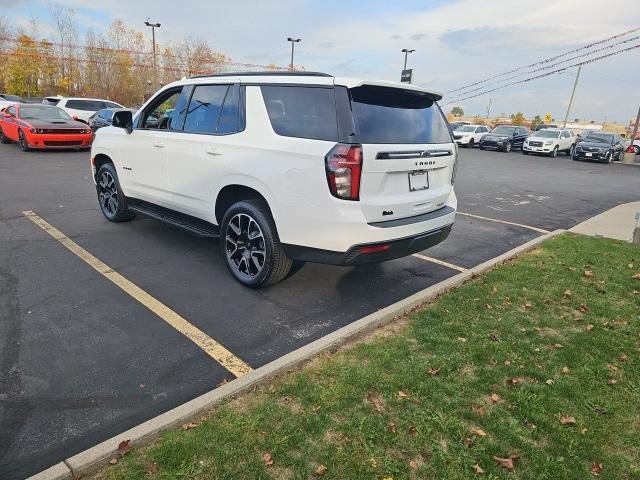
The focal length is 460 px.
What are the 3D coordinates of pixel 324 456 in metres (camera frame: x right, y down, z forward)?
(0.02, 1.14, 2.40)

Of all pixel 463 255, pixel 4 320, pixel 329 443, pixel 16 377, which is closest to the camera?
pixel 329 443

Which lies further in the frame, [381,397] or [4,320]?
[4,320]

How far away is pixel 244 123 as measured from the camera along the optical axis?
4410mm

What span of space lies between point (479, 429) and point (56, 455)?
231 centimetres

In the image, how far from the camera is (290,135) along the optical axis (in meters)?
4.00

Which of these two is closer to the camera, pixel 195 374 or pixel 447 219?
pixel 195 374

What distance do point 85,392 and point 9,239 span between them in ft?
12.5

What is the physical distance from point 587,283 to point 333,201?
3.18 meters

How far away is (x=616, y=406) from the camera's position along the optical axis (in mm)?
2916

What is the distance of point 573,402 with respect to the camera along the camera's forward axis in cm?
294

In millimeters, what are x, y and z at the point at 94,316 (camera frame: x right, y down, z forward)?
(-1901, 645, 3865)

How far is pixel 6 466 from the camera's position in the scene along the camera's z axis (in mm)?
2287

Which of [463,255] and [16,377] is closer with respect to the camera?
[16,377]

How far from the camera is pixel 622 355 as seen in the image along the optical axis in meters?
3.54

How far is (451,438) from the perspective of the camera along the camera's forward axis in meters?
2.58

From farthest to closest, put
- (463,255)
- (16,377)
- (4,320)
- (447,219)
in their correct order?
(463,255), (447,219), (4,320), (16,377)

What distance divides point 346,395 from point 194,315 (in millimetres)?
1717

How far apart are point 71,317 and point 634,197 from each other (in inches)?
576

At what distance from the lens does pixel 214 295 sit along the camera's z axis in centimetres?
444

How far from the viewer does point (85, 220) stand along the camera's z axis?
22.4 ft

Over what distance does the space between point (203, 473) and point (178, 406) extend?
1.99 feet

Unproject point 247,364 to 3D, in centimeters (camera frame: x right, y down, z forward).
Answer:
(-52, 90, 330)
